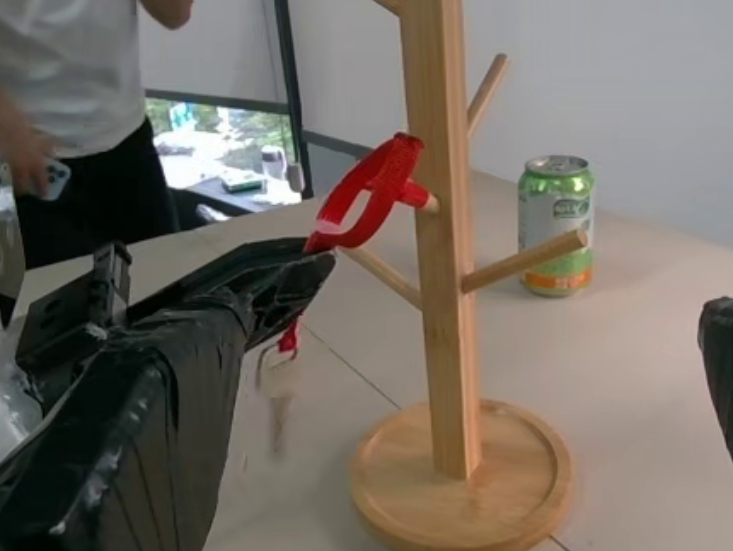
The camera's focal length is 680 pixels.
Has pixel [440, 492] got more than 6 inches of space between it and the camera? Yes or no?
Yes
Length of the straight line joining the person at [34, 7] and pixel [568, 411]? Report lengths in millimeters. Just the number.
917
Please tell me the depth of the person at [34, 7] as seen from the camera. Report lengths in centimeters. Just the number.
95.2
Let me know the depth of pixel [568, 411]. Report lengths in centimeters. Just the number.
43.2
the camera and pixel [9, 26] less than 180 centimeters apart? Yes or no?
Yes
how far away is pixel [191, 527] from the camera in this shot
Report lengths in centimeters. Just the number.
8.0
